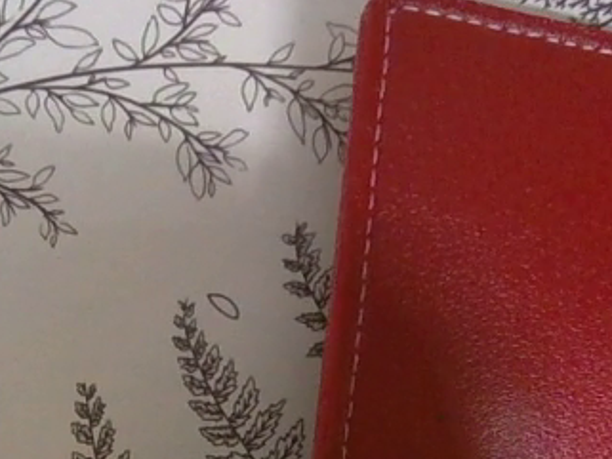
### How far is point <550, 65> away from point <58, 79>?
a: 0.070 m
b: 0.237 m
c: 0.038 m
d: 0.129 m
a

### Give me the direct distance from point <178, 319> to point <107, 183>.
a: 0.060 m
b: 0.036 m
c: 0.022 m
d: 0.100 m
c

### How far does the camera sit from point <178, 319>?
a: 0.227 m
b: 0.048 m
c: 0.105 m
c

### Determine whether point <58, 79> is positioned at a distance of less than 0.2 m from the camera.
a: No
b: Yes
b

